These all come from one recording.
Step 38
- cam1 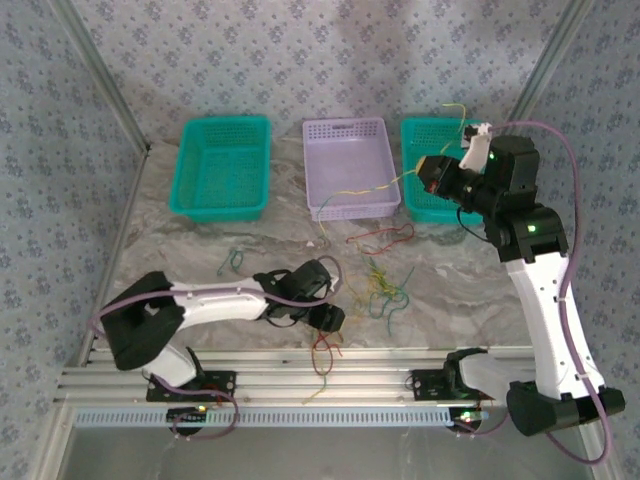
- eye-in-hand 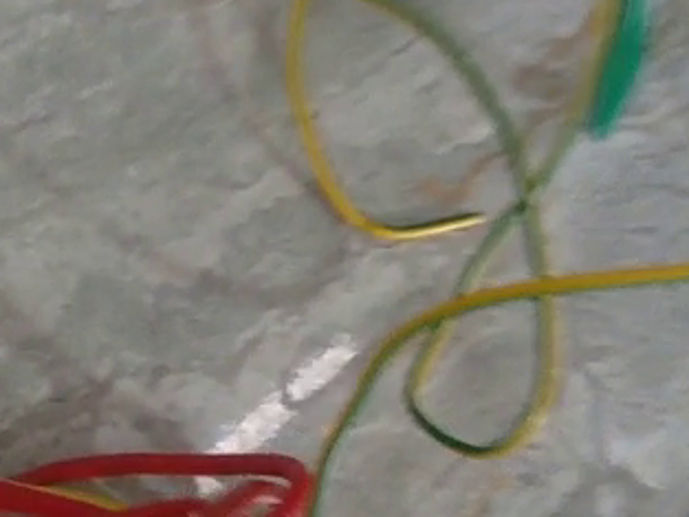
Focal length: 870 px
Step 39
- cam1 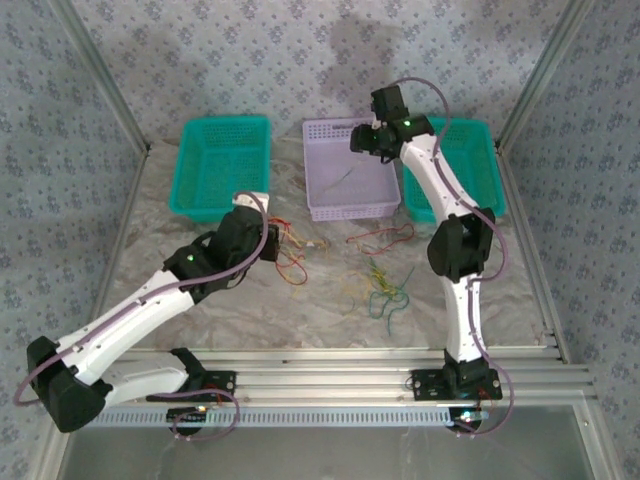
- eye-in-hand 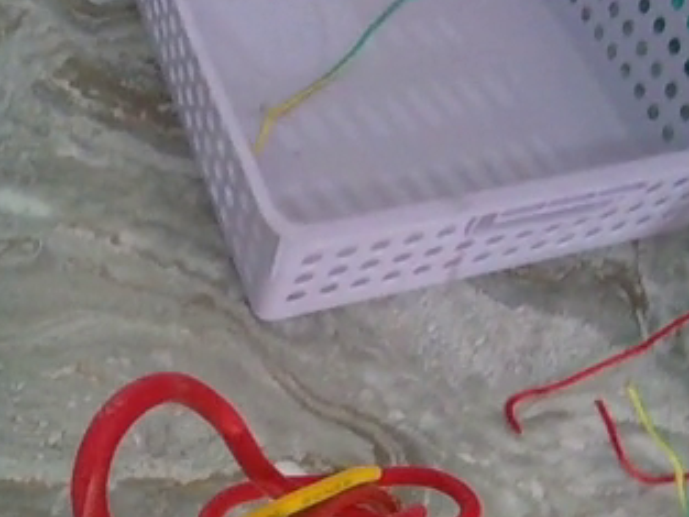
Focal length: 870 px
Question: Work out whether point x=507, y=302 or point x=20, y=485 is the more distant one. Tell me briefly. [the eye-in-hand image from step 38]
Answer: Point x=507, y=302 is more distant.

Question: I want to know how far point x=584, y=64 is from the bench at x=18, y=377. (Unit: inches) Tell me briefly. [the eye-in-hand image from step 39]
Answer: My estimate is 14.0 inches.

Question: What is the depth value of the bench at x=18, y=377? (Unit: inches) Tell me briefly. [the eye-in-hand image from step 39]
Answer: The bench at x=18, y=377 sits about 13.4 inches away.

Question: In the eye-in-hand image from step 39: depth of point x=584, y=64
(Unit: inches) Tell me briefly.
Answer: Estimated at 20.4 inches.

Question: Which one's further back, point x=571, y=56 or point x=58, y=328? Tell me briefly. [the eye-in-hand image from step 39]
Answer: Point x=571, y=56 is more distant.

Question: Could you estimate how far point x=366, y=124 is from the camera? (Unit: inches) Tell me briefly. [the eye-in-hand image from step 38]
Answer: That's 5.4 inches.

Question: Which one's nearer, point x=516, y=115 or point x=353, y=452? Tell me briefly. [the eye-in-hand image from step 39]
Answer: The nearer one is point x=353, y=452.

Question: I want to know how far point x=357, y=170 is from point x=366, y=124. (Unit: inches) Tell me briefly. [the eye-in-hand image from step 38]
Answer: Somewhere around 0.3 inches.

